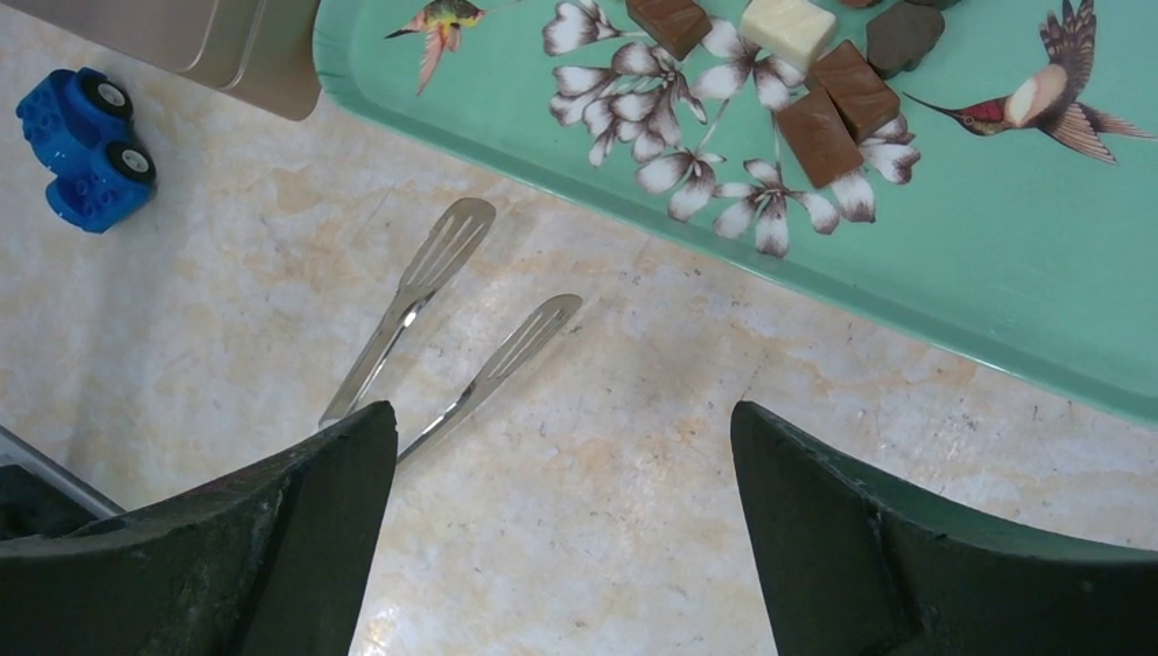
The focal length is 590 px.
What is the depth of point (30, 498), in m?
0.405
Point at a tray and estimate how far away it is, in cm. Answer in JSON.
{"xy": [998, 263], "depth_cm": 22.9}
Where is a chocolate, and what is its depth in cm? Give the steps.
Pixel: (810, 123)
Edges: (797, 102), (840, 175)
Apparent size = sqrt((840 - 797)^2 + (175 - 102)^2) = 85 px
Real size ≈ 3.4 cm
Depth = focal length * real size / apparent size = 590 * 3.4 / 85 = 23.6 cm
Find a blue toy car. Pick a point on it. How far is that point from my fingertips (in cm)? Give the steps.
Where the fingertips would meet: at (563, 413), depth ≈ 14.9 cm
Blue toy car: at (74, 112), depth ≈ 35.6 cm
Forward = object depth - fingertip depth = 35.6 - 14.9 = 20.7 cm
Right of the fingertips ≈ -30.4 cm
Down from the fingertips ≈ -15.4 cm
Distance = sqrt(forward^2 + right^2 + down^2) = sqrt(20.7^2 + (-30.4)^2 + (-15.4)^2) = 39.9 cm
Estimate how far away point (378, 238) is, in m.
0.325
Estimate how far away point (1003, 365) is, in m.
0.220
